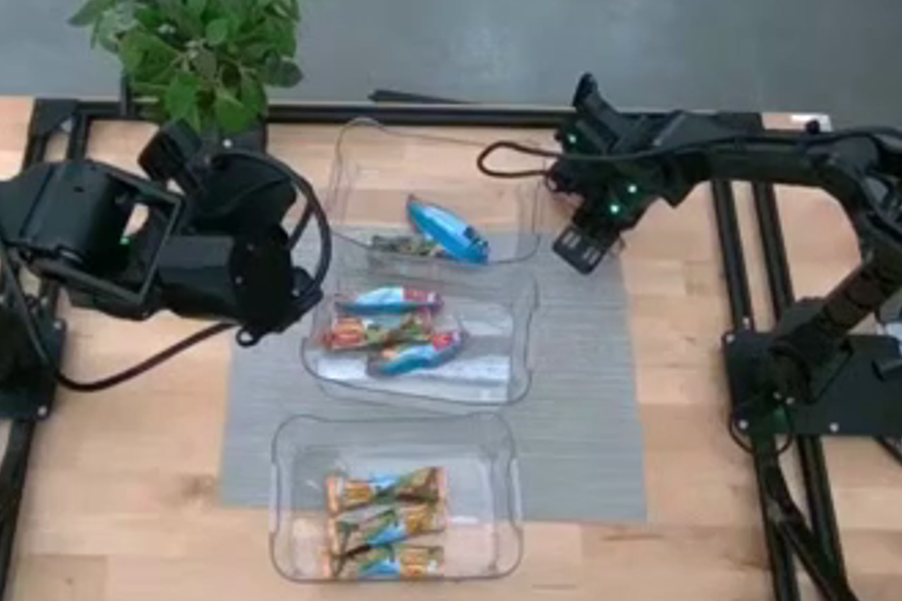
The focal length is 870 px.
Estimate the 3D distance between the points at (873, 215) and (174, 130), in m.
0.559
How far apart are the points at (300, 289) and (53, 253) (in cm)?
19.6
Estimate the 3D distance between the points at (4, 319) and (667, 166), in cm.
69.6
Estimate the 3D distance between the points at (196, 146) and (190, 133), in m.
0.013
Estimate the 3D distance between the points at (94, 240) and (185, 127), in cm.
16.6
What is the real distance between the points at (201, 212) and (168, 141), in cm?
7.3
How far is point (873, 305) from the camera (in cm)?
80.4
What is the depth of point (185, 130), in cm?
66.7
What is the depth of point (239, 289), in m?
0.540
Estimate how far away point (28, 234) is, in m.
0.522
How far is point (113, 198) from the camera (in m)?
0.543
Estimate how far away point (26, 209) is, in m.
0.536
